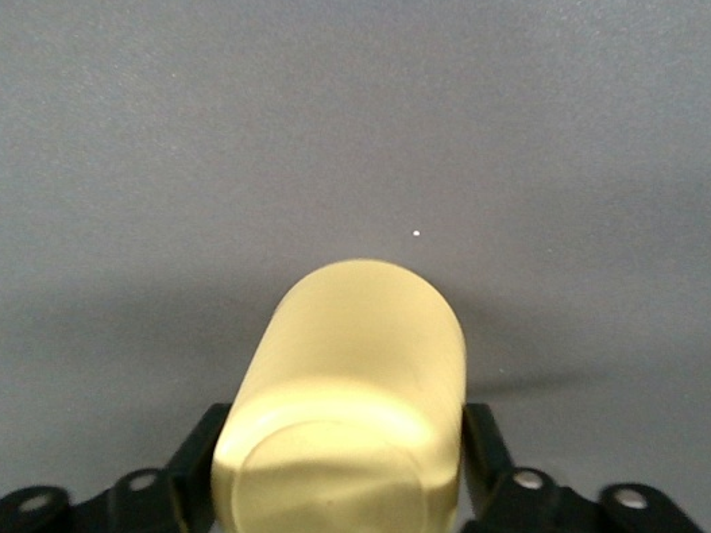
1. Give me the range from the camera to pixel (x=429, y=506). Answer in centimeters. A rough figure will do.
12 centimetres.
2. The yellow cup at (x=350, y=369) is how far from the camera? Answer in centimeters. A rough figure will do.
12 centimetres.
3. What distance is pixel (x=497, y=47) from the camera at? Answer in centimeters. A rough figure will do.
17 centimetres.
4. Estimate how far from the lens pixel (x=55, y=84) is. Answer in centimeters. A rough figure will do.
18 centimetres.
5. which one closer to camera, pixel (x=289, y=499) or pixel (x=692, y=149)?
Pixel (x=289, y=499).
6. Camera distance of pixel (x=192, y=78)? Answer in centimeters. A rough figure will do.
18 centimetres.
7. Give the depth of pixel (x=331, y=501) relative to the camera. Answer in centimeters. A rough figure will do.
12 centimetres.
